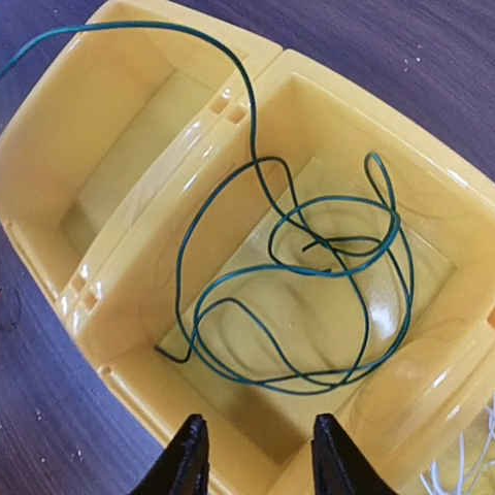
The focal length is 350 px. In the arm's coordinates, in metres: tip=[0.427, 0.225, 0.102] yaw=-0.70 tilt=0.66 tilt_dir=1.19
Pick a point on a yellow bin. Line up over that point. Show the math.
Yellow bin: pixel (99, 174)
Where the gripper would land: (298, 383)
Gap right in the image: about -0.133 m
Gap up in the image: about 0.132 m
Image right, in the arm's axes = (cos(yaw), sin(yaw)) = (cos(-0.70), sin(-0.70)) = (0.765, -0.644)
Image up, in the arm's axes = (-sin(yaw), cos(yaw)) = (0.644, 0.765)
Move = gap right * image right + gap up * image up = -0.133 * (0.765, -0.644) + 0.132 * (0.644, 0.765) = (-0.017, 0.187) m
New position = tip + move = (0.427, 0.225) + (-0.017, 0.187) = (0.410, 0.412) m
Length of the move = sqrt((-0.017)^2 + 0.187^2) = 0.188 m
Already lined up (within 0.02 m)? 0.188 >= 0.02, so no
